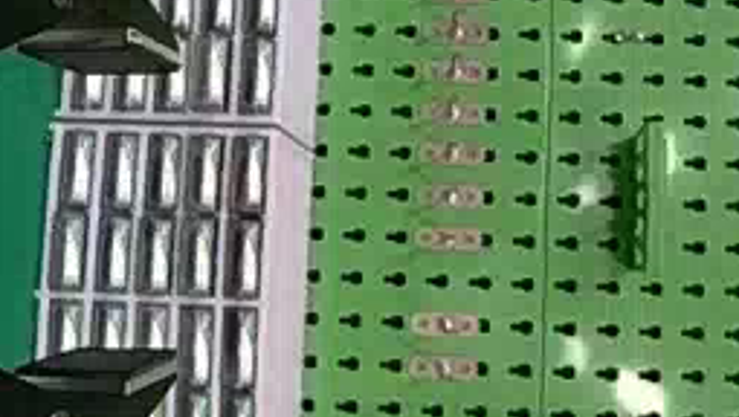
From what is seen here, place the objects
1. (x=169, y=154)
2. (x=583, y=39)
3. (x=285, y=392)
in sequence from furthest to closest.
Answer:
(x=583, y=39)
(x=285, y=392)
(x=169, y=154)

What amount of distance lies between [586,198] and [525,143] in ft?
0.319

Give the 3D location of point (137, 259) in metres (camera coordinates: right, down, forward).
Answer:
(-0.214, 0.048, 0.617)

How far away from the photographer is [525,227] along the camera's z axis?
724 mm

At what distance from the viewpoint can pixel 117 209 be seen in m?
0.625

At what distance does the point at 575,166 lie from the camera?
2.416ft

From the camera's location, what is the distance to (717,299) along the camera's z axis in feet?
2.246

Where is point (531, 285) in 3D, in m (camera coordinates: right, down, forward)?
(0.195, 0.092, 0.732)

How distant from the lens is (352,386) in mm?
739

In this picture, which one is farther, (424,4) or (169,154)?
(424,4)

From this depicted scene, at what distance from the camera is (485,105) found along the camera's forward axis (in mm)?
742

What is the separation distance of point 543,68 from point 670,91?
155 millimetres

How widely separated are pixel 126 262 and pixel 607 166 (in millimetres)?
527

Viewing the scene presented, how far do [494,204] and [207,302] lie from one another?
337 mm

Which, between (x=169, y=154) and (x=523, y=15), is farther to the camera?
(x=523, y=15)

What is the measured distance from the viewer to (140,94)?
639mm

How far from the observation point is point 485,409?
2.379 ft

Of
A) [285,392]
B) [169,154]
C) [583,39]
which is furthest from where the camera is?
[583,39]

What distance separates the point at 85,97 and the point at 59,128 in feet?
0.129

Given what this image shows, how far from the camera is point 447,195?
2.429 feet

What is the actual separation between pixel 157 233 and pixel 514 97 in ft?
1.382

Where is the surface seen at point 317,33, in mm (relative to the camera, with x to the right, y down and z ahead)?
(-59, -210, 761)

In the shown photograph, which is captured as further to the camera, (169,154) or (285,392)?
(285,392)
